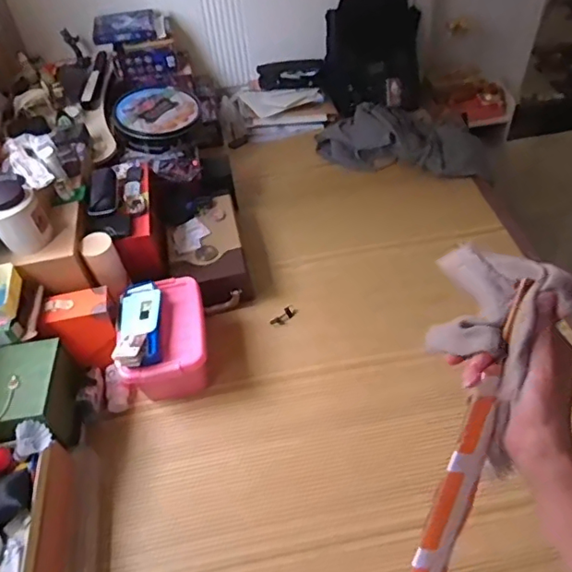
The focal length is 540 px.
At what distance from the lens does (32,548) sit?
91.9 centimetres

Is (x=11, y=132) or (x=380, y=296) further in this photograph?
(x=11, y=132)

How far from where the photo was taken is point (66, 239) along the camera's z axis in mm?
1210

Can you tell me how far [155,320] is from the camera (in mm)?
1202

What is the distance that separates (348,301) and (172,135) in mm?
696

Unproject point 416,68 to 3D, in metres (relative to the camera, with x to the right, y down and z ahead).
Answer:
(0.479, -0.797, 1.990)

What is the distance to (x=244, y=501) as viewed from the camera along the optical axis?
1142mm

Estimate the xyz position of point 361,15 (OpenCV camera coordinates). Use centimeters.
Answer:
(26.0, -93.8, 187.8)

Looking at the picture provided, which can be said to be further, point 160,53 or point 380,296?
point 160,53

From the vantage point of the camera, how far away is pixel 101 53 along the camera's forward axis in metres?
1.77

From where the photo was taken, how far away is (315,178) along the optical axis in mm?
1794

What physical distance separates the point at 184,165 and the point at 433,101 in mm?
1023

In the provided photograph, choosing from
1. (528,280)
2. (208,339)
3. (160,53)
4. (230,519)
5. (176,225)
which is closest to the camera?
(528,280)

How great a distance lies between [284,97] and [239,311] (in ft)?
2.76

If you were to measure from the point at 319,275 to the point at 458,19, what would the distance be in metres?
1.24

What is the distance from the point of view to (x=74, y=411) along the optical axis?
1170 millimetres

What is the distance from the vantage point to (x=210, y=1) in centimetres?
182.2

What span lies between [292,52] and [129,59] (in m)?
0.56

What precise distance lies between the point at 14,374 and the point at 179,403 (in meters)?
0.36

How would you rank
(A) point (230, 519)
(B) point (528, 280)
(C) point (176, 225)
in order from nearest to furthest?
(B) point (528, 280), (A) point (230, 519), (C) point (176, 225)

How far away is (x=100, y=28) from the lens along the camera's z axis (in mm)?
1712

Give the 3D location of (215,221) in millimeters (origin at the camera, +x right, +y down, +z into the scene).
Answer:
(-195, -177, 1497)
